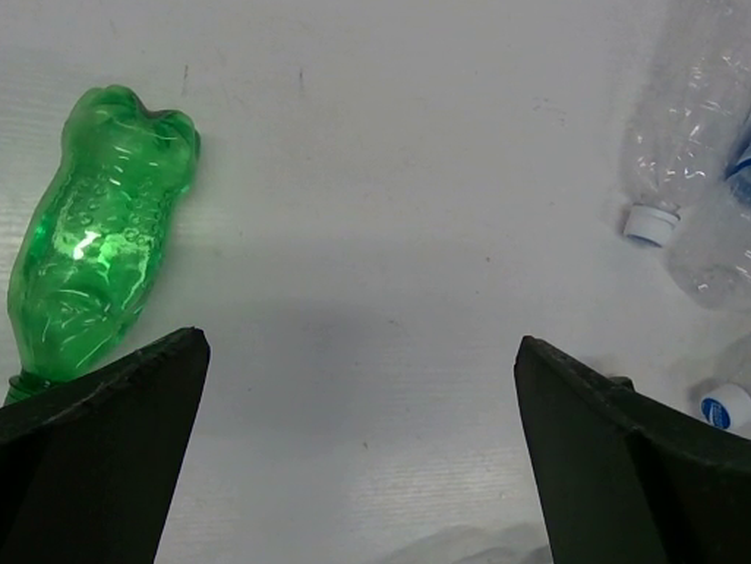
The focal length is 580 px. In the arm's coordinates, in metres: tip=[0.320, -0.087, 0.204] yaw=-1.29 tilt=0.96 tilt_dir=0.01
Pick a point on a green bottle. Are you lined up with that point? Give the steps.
Green bottle: pixel (87, 262)
Going straight down, the gripper lands at: (250, 317)
Offset right in the image ≈ -0.078 m
Offset up in the image ≈ 0.025 m
Image right, in the arm's axes = (cos(yaw), sin(yaw)) = (cos(-1.29), sin(-1.29)) = (0.277, -0.961)
Image up, in the arm's axes = (-sin(yaw), cos(yaw)) = (0.961, 0.277)
Move = offset right · image right + offset up · image up = -0.078 · (0.277, -0.961) + 0.025 · (0.961, 0.277) = (0.002, 0.082) m
Goal = tip + move = (0.320, -0.087) + (0.002, 0.082) = (0.322, -0.005) m
Distance to move = √(0.002² + 0.082²) = 0.082 m
Lined up (within 0.02 m)? 0.082 ≥ 0.02, so no
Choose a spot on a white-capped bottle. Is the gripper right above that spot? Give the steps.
White-capped bottle: pixel (696, 109)
Going straight down, the gripper lands at: (250, 317)
Offset right in the image ≈ 0.325 m
Offset up in the image ≈ 0.155 m
Image right, in the arm's axes = (cos(yaw), sin(yaw)) = (cos(-1.29), sin(-1.29)) = (0.277, -0.961)
Image up, in the arm's axes = (-sin(yaw), cos(yaw)) = (0.961, 0.277)
Move = offset right · image right + offset up · image up = 0.325 · (0.277, -0.961) + 0.155 · (0.961, 0.277) = (0.239, -0.269) m
Goal = tip + move = (0.320, -0.087) + (0.239, -0.269) = (0.559, -0.356) m
Distance to move = √(0.239² + (-0.269)²) = 0.360 m
Lined up (within 0.02 m)? 0.360 ≥ 0.02, so no
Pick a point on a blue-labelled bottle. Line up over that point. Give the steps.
Blue-labelled bottle: pixel (731, 252)
Going straight down, the gripper lands at: (250, 317)
Offset right in the image ≈ 0.359 m
Offset up in the image ≈ 0.048 m
Image right, in the arm's axes = (cos(yaw), sin(yaw)) = (cos(-1.29), sin(-1.29)) = (0.277, -0.961)
Image up, in the arm's axes = (-sin(yaw), cos(yaw)) = (0.961, 0.277)
Move = offset right · image right + offset up · image up = 0.359 · (0.277, -0.961) + 0.048 · (0.961, 0.277) = (0.146, -0.332) m
Goal = tip + move = (0.320, -0.087) + (0.146, -0.332) = (0.466, -0.419) m
Distance to move = √(0.146² + (-0.332)²) = 0.363 m
Lined up to begin with (within 0.02 m)? 0.363 ≥ 0.02, so no
